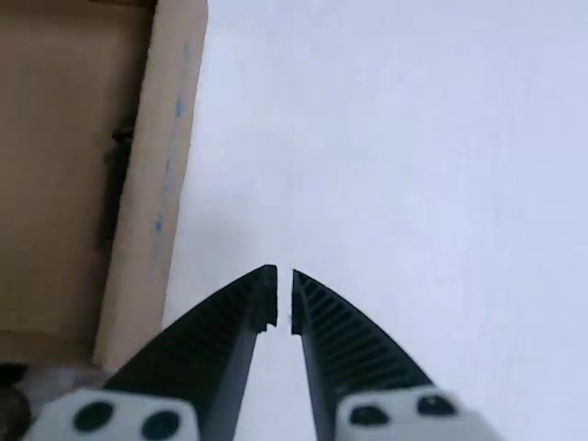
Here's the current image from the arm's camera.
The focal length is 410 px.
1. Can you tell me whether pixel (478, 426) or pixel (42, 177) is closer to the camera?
Pixel (478, 426)
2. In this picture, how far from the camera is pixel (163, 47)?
~5.0 in
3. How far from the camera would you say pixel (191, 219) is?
~6.8 in
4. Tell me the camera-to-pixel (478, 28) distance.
~7.4 in
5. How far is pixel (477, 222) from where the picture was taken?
~6.9 in
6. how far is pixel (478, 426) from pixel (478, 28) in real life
~6.9 in
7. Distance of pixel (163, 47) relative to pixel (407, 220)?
~4.4 in
